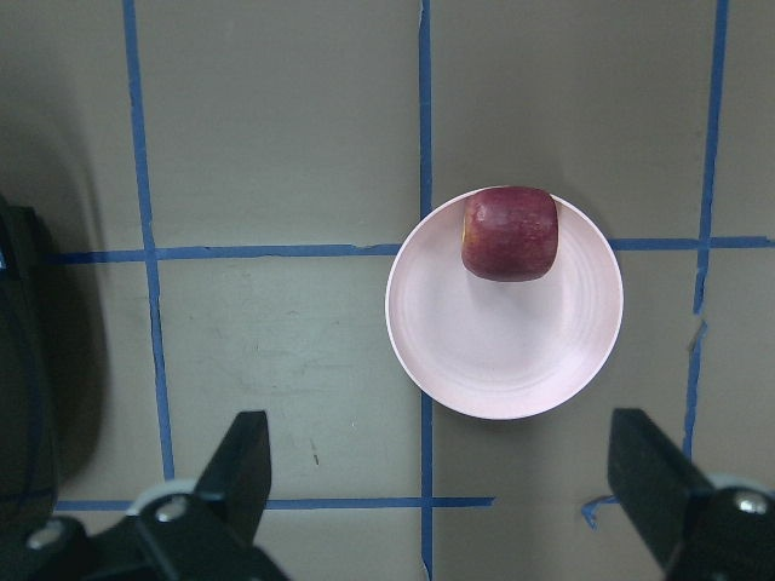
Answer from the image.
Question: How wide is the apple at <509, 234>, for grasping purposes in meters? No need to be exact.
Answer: About 0.07 m

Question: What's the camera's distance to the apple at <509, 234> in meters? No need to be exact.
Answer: About 0.41 m

